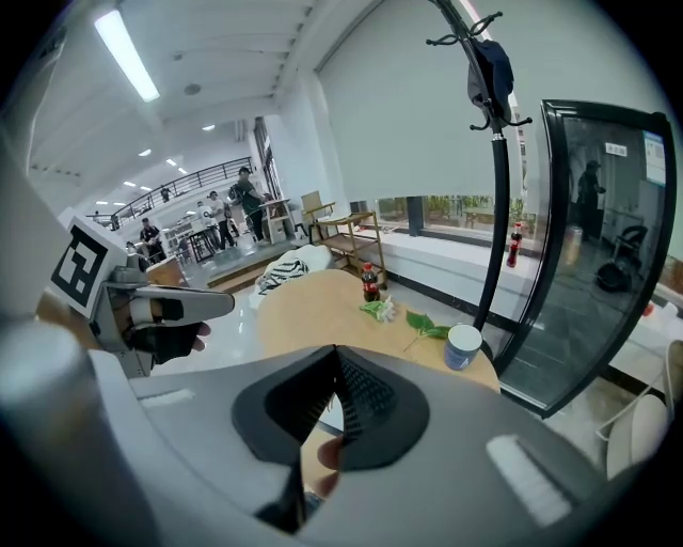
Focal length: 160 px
Looking from the camera, how much further away is the point at (249, 246) than the point at (428, 300)?
A) 0.6 m B) 1.2 m C) 2.1 m
=> C) 2.1 m
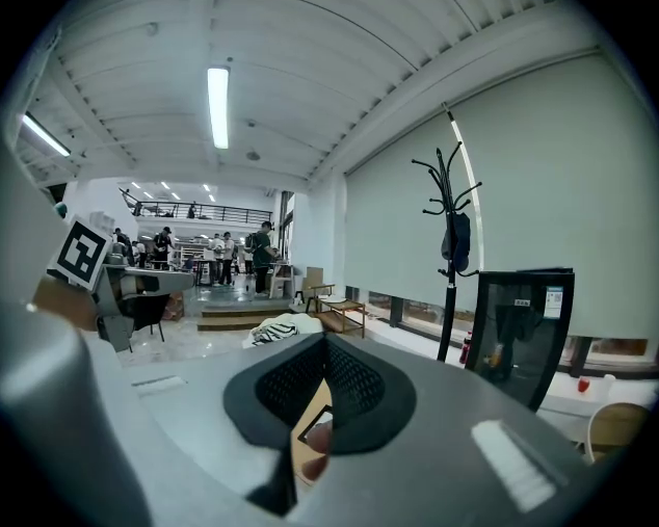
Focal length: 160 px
Looking from the camera, how much further away is the point at (291, 271) than the point at (433, 209)?
A) 4.6 m B) 3.0 m C) 1.9 m D) 7.2 m
=> C) 1.9 m
